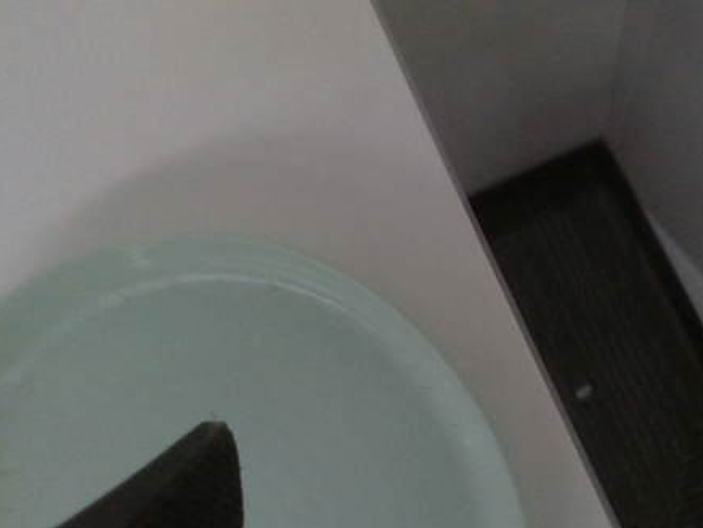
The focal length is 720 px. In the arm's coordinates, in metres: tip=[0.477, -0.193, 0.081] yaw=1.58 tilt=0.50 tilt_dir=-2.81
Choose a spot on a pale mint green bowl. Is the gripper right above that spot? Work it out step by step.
Pale mint green bowl: at (174, 334)
Going straight down, the gripper lands at: (492, 445)
Gap right in the image ≈ -0.097 m
Gap up in the image ≈ 0.031 m
Image right, in the arm's axes = (cos(yaw), sin(yaw)) = (cos(1.58), sin(1.58)) = (-0.009, 1.000)
Image up, in the arm's axes = (-sin(yaw), cos(yaw)) = (-1.000, -0.009)
Move = gap right * image right + gap up * image up = -0.097 * (-0.009, 1.000) + 0.031 * (-1.000, -0.009) = (-0.030, -0.097) m
Goal = tip + move = (0.477, -0.193) + (-0.030, -0.097) = (0.447, -0.290) m
Distance to move = sqrt((-0.030)^2 + (-0.097)^2) = 0.102 m
Lined up (within 0.02 m)? 0.102 >= 0.02, so no
